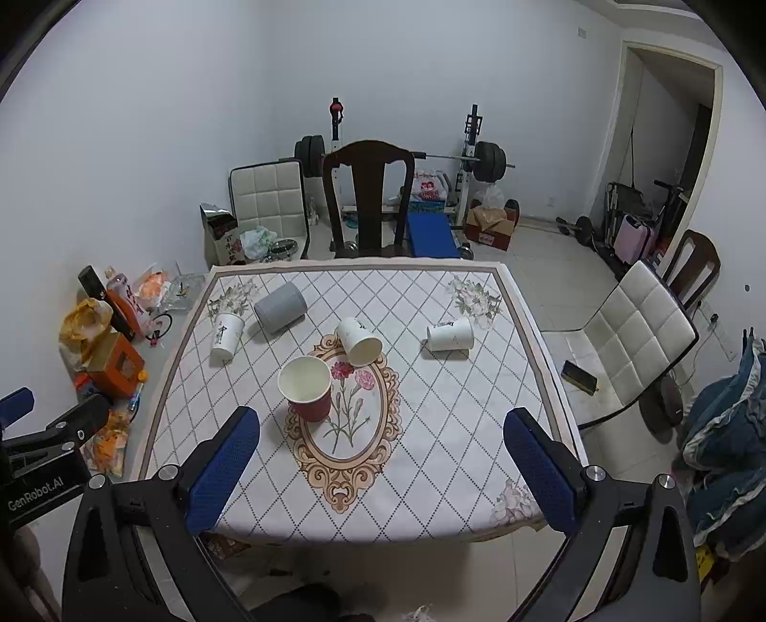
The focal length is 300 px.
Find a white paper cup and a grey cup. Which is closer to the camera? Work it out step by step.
White paper cup: pixel (359, 341), depth ≈ 56.1 cm
Grey cup: pixel (280, 306), depth ≈ 62.5 cm
Depths: 56.1 < 62.5
Closer to the camera: white paper cup
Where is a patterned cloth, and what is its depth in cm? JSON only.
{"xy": [431, 431], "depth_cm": 51.1}
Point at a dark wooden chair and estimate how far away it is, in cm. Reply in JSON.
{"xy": [368, 191], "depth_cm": 127.0}
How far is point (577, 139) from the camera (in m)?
1.890
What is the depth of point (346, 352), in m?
0.586
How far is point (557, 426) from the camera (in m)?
0.502
